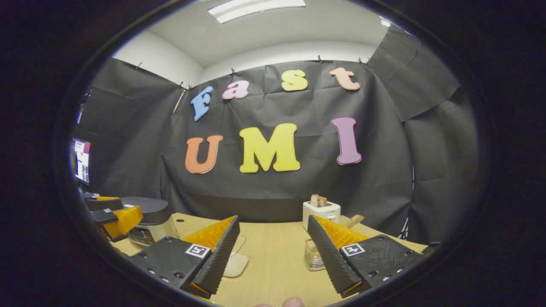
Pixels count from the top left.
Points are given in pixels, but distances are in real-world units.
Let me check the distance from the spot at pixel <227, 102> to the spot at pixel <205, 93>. About 33.4 centimeters.
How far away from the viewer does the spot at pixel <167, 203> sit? About 38.8 centimeters.
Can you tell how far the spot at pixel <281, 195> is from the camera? About 74.9 centimeters.
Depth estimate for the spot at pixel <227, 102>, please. About 96.3 centimeters.
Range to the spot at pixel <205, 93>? About 103.2 centimeters.
